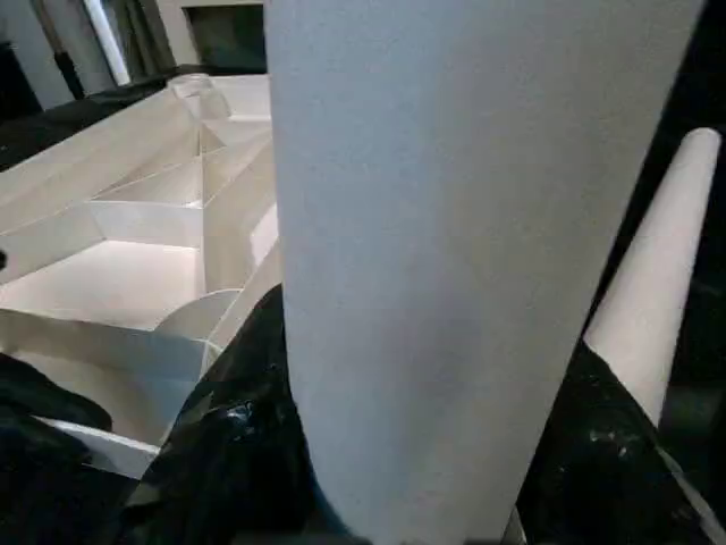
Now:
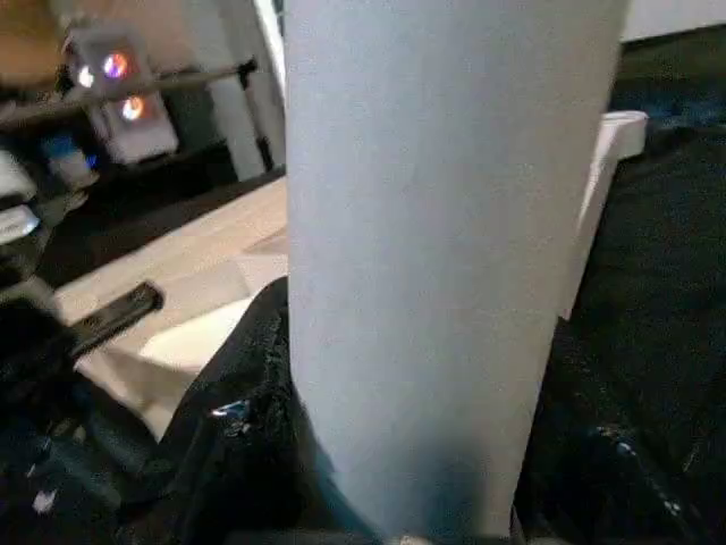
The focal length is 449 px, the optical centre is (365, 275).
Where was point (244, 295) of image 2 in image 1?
[99, 240]
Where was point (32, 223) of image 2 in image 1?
out of view
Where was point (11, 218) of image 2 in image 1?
out of view
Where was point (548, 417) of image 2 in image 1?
on the gripper
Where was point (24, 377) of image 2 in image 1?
out of view
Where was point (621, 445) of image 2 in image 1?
on the gripper
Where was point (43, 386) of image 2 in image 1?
out of view
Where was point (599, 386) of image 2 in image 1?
on the gripper
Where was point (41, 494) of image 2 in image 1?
out of view
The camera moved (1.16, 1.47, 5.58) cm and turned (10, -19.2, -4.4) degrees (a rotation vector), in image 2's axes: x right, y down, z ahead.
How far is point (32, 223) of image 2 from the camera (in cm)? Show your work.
Match in image 1: out of view, so can't triangulate
Depth by eye ≈ 15.9 cm
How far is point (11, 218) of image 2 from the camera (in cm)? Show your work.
Match in image 1: out of view, so can't triangulate
Depth by eye ≈ 15.4 cm
